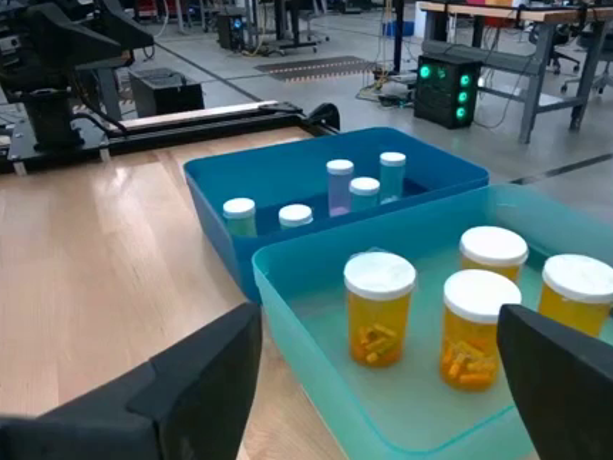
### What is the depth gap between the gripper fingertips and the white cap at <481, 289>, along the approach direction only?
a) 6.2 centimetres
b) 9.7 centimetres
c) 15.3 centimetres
c)

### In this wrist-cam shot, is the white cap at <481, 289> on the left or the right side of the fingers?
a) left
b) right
b)

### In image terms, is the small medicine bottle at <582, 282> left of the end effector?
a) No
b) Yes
a)

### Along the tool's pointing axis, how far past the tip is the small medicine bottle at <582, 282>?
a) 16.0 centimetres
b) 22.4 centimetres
a)

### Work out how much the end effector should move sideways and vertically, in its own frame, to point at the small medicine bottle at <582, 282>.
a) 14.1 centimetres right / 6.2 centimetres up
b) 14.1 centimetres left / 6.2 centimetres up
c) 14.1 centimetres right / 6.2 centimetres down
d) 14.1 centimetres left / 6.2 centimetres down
c)

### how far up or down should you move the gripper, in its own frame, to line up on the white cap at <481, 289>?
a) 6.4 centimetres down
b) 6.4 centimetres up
a)

